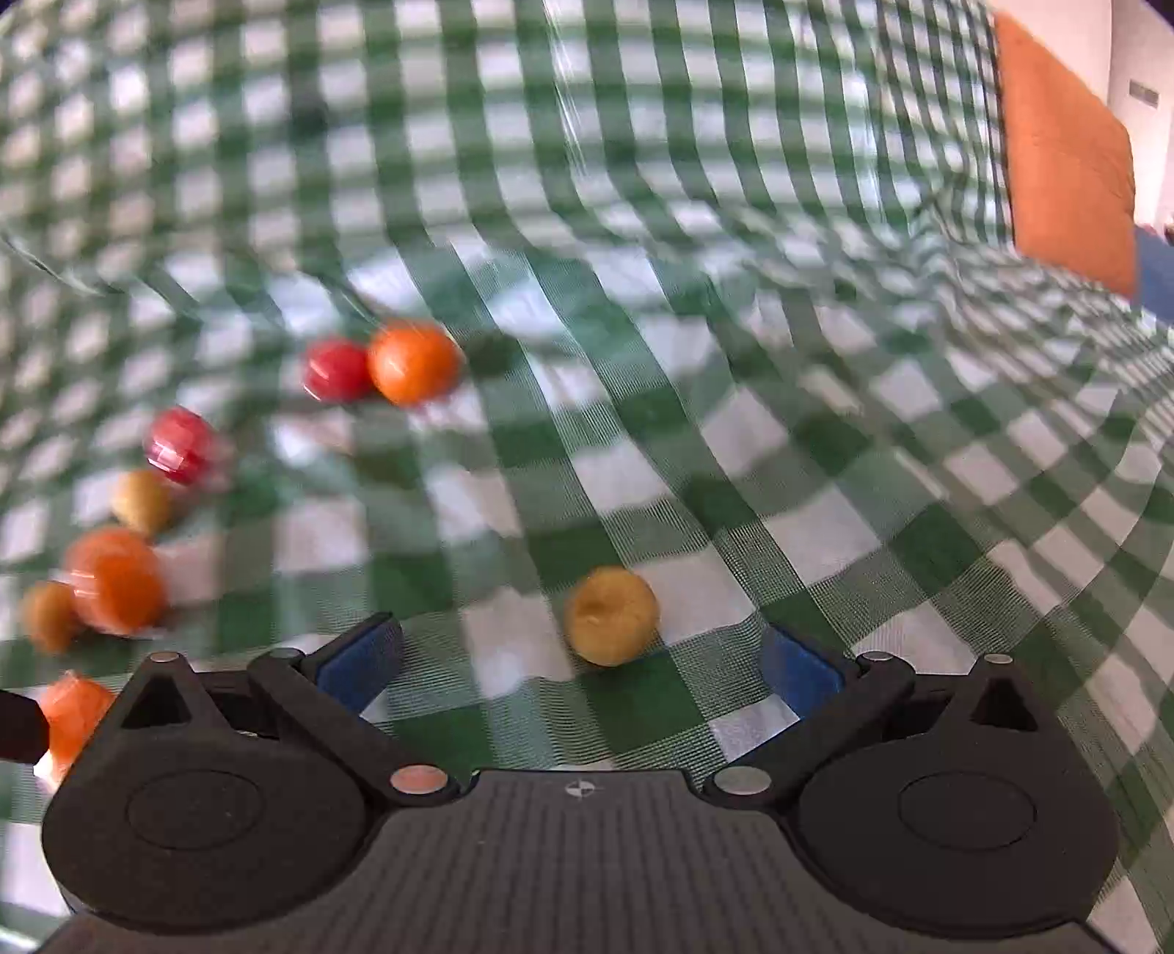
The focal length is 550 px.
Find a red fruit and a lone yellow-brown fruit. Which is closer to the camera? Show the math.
Red fruit: pixel (336, 368), depth ≈ 21.6 cm
Lone yellow-brown fruit: pixel (610, 615), depth ≈ 13.9 cm
Comparison: 13.9 < 21.6
Closer: lone yellow-brown fruit
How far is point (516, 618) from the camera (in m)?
0.153
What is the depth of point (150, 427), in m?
0.214
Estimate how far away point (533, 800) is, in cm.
5.4
